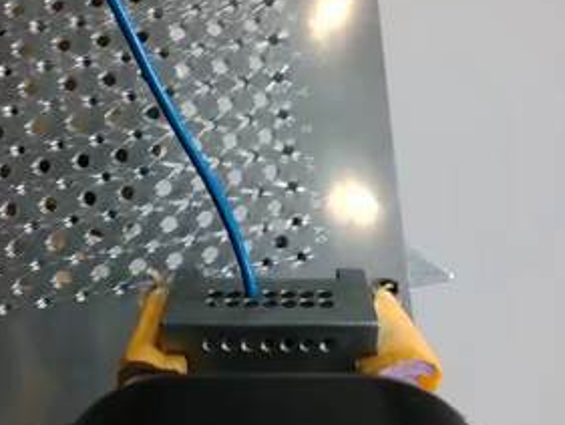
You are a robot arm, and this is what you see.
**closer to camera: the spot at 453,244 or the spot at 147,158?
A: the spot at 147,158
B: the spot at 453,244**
A

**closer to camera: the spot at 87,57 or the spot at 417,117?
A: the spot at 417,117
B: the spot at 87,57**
B

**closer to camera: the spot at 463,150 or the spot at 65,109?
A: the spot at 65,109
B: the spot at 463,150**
A

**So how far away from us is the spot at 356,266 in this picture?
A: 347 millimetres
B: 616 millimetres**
A

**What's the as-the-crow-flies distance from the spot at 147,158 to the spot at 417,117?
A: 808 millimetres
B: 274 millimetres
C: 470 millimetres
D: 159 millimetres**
D

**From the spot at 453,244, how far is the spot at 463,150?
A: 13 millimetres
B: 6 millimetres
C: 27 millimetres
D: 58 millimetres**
D

